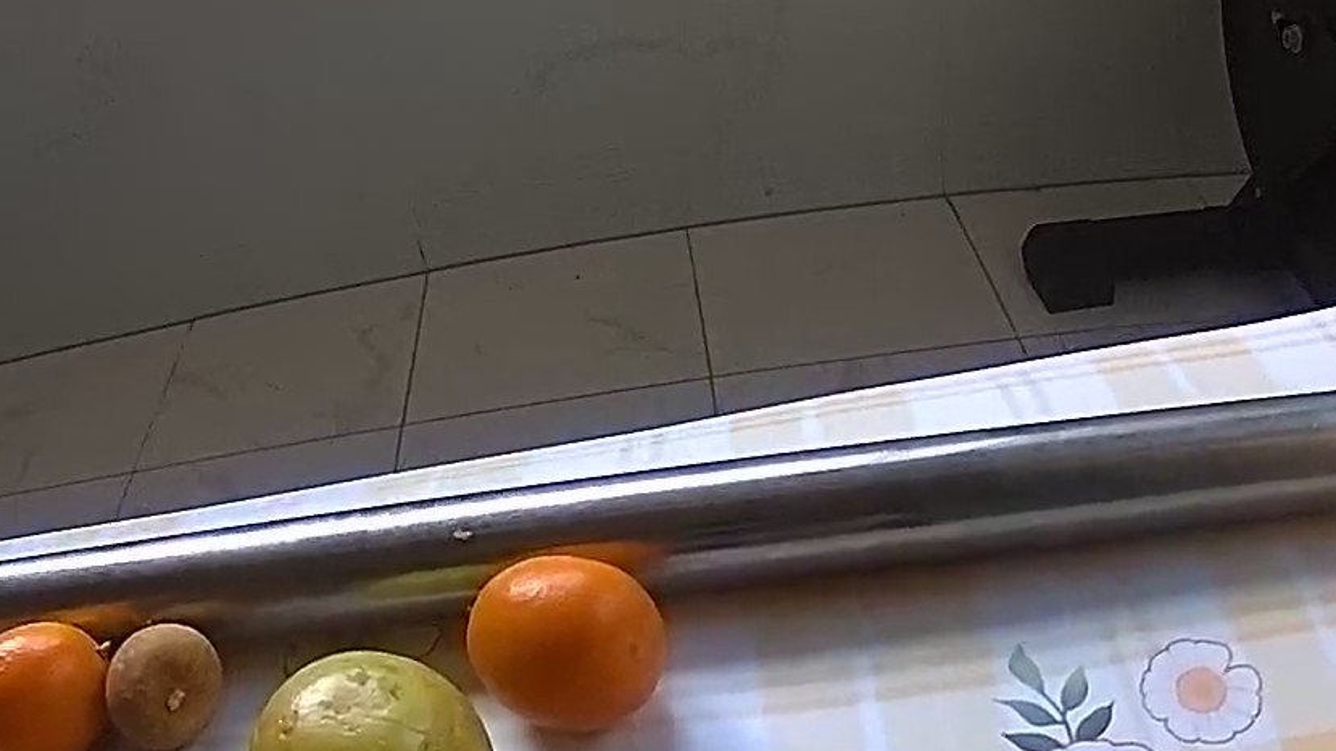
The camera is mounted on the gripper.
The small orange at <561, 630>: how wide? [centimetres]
3.9
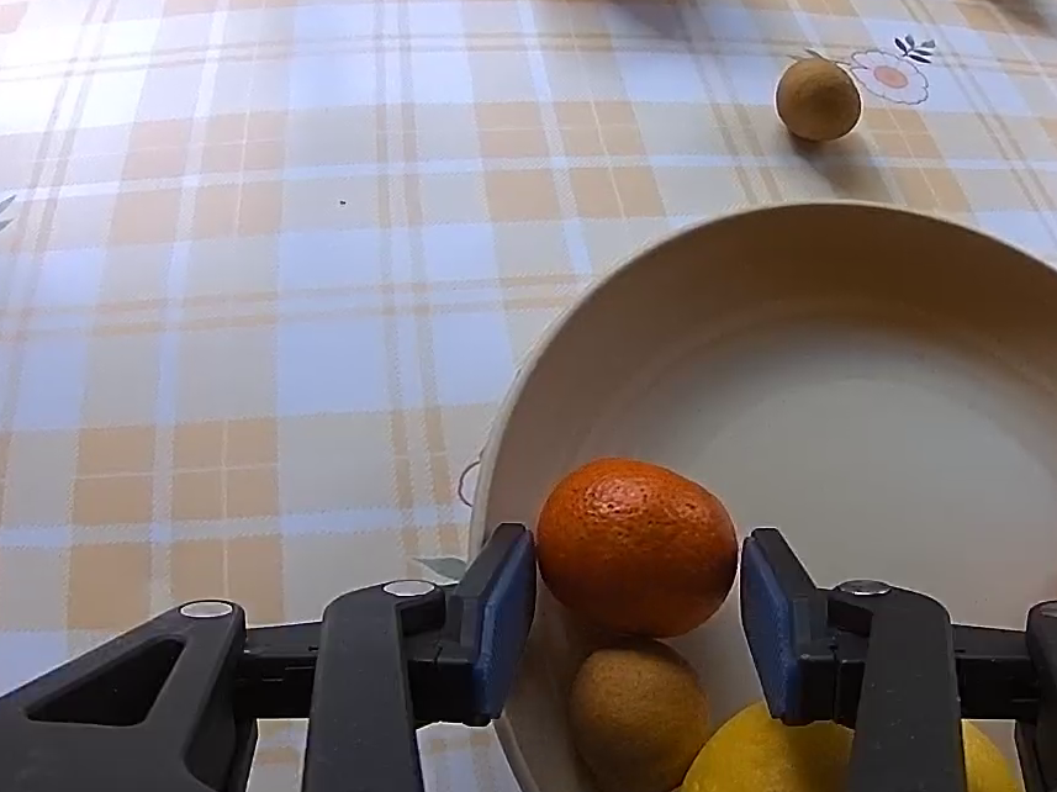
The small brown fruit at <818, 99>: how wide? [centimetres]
2.7
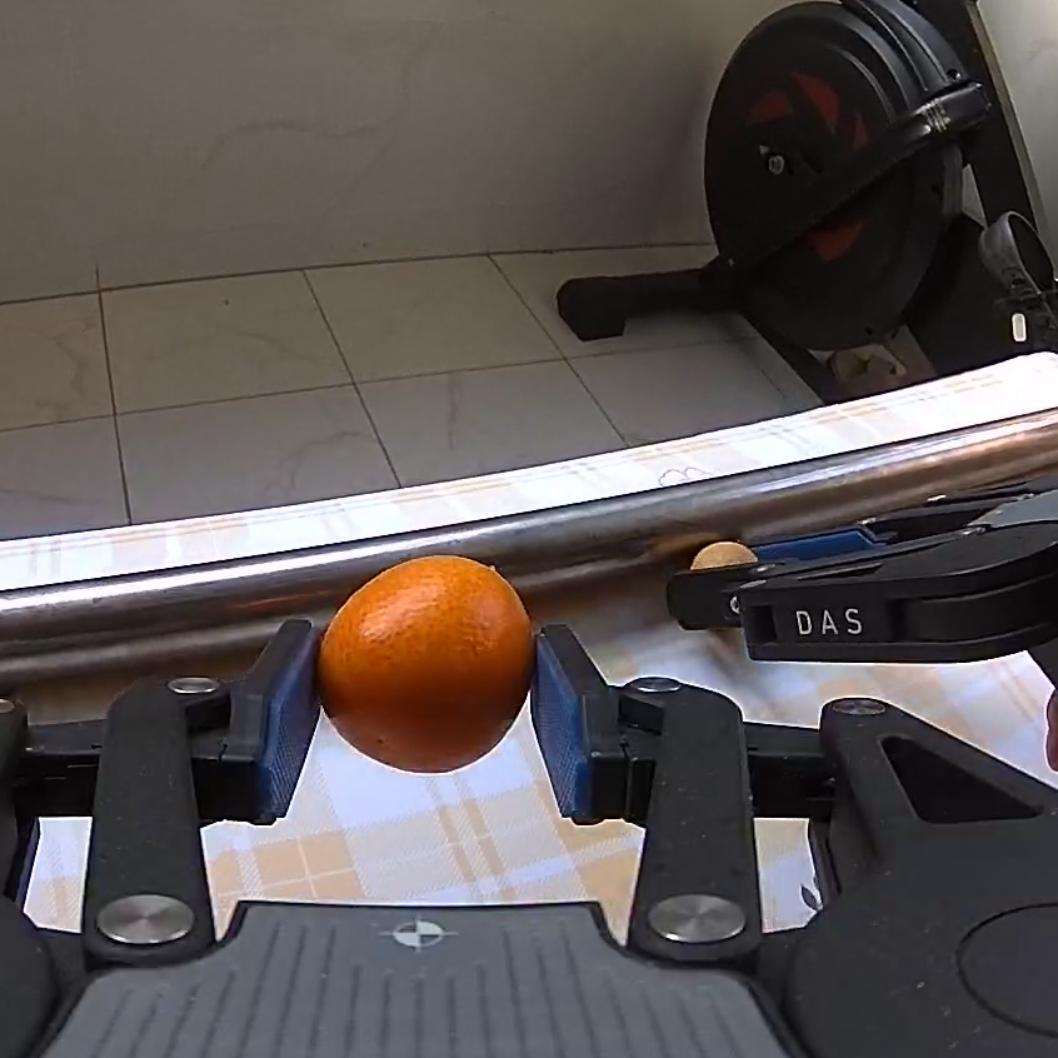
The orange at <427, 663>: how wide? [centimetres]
3.2
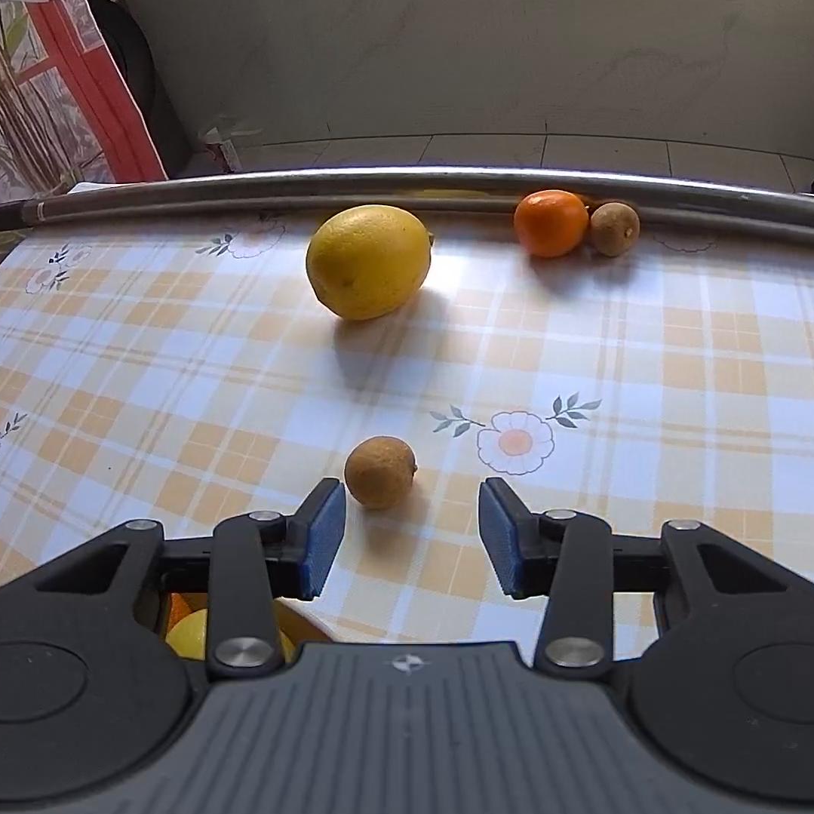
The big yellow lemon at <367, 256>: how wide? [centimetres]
6.1
